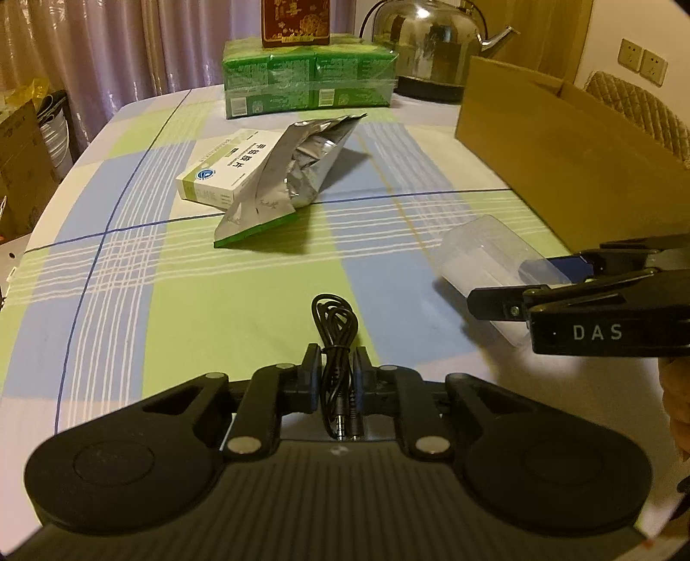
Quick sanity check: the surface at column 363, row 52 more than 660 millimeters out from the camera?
no
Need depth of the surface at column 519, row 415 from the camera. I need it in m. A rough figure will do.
approximately 0.06 meters
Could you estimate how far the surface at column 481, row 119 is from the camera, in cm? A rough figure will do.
approximately 35 centimeters
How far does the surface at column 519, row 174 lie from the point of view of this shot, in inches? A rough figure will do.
approximately 12 inches
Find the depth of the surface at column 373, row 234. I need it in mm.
approximately 267 millimeters
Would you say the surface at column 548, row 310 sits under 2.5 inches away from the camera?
no
